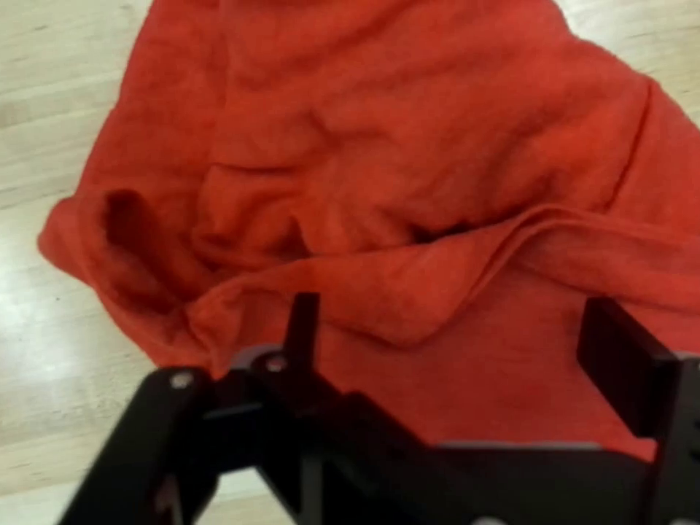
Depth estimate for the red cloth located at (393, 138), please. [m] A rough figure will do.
0.16
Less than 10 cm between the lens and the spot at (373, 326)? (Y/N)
N
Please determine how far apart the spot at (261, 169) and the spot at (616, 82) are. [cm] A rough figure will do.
12
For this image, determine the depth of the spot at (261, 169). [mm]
194
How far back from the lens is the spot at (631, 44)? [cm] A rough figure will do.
19
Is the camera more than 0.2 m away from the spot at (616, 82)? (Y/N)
N
